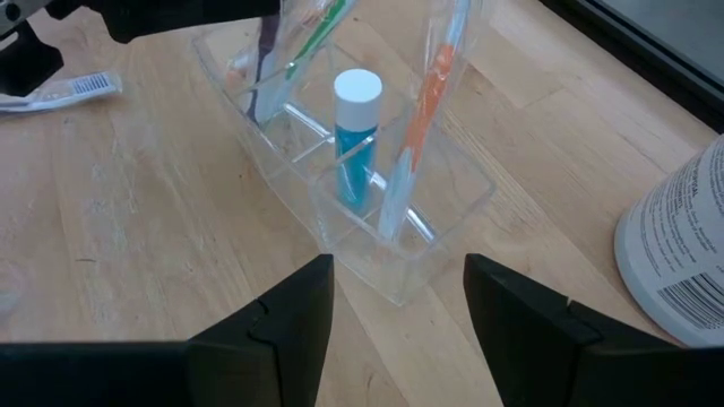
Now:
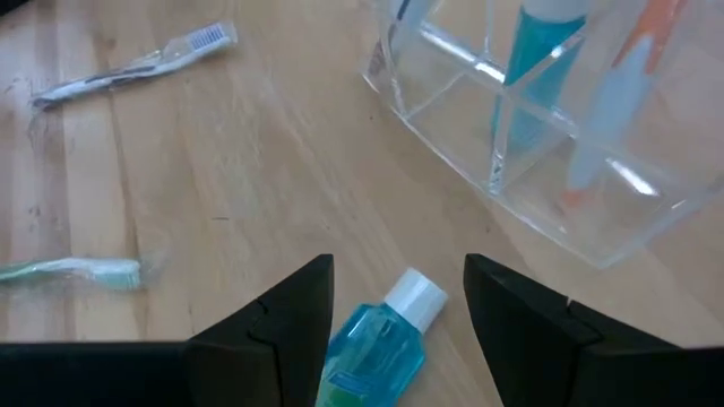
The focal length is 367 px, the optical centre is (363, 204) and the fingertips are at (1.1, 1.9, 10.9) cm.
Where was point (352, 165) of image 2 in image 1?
[219, 216]
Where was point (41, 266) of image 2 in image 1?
out of view
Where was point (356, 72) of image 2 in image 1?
[232, 132]
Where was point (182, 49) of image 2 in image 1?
[63, 91]
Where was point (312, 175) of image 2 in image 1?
[182, 223]
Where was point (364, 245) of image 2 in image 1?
[222, 288]
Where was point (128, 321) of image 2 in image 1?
out of view
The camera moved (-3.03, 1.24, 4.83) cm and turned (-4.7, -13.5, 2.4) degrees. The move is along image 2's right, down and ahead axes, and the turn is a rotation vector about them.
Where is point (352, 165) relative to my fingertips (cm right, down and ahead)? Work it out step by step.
Match in image 1: (219, 216)
Lens distortion: small
Without the rotation = (219, 216) rotated by (4.7, 13.5, -2.4) degrees = (312, 190)
Disparity in x = 312 − 352 = -40 px
Pixels from centre = 312 − 363 = -51 px
Depth = (focal length × move right − pixels from centre × move ahead) / disparity = (367 × (-3.03) − (-51) × 4.83) / (-40) = (-1112.01 − (-246.33)) / (-40) = -865.68 / (-40) = 21.6 cm
Right of the camera = (x − centre x) × depth / focal length = (352 − 363) × 21.6 / 367 = -0.6 cm
Down from the camera = (y − centre y) × depth / focal length = (165 − 204) × 21.6 / 367 = -2.3 cm
Offset = (right, down, depth) − fingertips = (-0.6, -2.3, 21.6) − (1.1, 1.9, 10.9) = (-1.7, -4.2, 10.7) cm
Between the fingers? no
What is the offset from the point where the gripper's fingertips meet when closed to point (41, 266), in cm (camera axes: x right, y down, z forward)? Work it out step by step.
Match in image 1: out of view, so can't triangulate
Depth by eye ≈ 22.3 cm
Right of the camera ≈ -19.9 cm
Down from the camera ≈ 3.8 cm
Offset = (right, down, depth) − fingertips = (-19.9, 3.8, 22.3) − (1.1, 1.9, 10.9) = (-21.0, 1.9, 11.4) cm
Between the fingers? no
